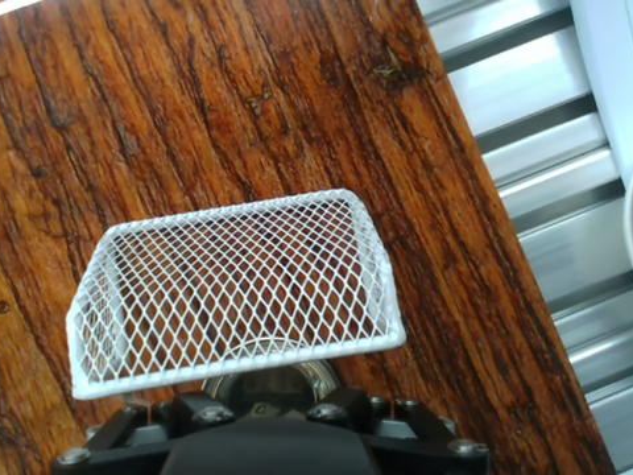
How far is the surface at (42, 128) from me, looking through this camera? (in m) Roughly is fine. About 0.27 m
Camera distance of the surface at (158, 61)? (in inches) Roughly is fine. About 11 in
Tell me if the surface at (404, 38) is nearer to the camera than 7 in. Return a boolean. False
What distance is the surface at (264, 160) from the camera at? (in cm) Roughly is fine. About 27 cm
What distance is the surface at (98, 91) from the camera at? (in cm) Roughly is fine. About 27 cm
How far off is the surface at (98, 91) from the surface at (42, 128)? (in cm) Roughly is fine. About 3 cm
